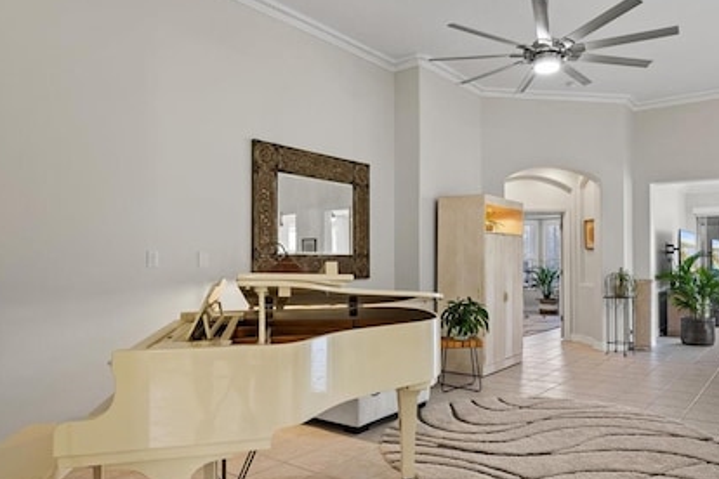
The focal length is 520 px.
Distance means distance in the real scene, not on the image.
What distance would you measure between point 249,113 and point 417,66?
7.66ft

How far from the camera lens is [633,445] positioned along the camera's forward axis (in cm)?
342

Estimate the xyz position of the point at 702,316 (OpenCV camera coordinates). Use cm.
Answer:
(536, 120, 757)

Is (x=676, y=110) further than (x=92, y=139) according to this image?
Yes

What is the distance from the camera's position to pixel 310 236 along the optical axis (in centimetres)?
539

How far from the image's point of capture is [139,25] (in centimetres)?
429

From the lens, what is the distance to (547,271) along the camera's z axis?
12694mm

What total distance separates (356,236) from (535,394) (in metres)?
2.52

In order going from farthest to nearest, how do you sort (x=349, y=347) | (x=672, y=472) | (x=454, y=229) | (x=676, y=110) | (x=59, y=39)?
(x=676, y=110) → (x=454, y=229) → (x=59, y=39) → (x=672, y=472) → (x=349, y=347)

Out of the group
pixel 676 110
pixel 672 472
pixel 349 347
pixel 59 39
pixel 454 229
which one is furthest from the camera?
pixel 676 110

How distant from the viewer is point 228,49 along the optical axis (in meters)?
4.86

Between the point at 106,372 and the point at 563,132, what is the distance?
6.34 m

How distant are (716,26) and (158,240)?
5726mm

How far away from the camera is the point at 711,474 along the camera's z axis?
292 cm

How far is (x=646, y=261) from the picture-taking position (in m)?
7.48

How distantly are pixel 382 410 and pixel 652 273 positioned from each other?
5368 mm

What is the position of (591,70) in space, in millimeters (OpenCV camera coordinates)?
(2937, -2136, 6415)

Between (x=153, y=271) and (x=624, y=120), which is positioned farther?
(x=624, y=120)

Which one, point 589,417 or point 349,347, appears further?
point 589,417

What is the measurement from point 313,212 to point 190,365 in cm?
362

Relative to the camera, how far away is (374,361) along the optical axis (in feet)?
8.28

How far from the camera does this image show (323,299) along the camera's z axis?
10.4 ft

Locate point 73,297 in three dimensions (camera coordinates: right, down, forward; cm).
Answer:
(-191, 40, 381)
